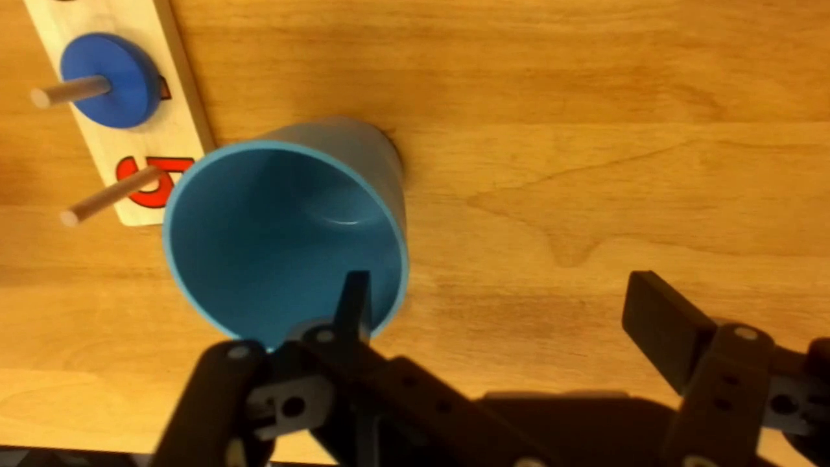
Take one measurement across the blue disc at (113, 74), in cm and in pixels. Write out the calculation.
True span ≈ 3.8 cm
Edges: (83, 113), (136, 45)
Span in the image = √((136 - 83)² + (113 - 45)²) = 86 px
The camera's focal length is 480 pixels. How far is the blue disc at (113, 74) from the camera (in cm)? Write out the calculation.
Distance from the camera = focal length · true span / span in the image = 480 · 3.8 / 86 = 21.2 cm
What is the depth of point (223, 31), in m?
0.20
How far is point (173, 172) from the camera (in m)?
0.23
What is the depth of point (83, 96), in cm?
18.6
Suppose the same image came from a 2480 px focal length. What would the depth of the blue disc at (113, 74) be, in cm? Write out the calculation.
Distance from the camera = focal length · true span / span in the image = 2480 · 3.8 / 86 = 109.6 cm
